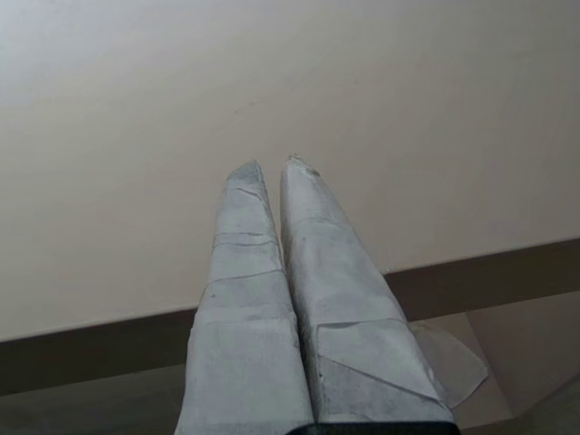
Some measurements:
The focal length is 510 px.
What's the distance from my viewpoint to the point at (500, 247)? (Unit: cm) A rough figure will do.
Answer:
23 centimetres
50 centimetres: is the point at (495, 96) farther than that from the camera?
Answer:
no
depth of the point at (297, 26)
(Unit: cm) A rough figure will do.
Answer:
32 centimetres
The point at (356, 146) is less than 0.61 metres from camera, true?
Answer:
yes
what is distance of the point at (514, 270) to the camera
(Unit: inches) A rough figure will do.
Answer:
9 inches
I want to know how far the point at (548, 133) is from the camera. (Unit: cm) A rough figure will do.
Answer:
27 centimetres
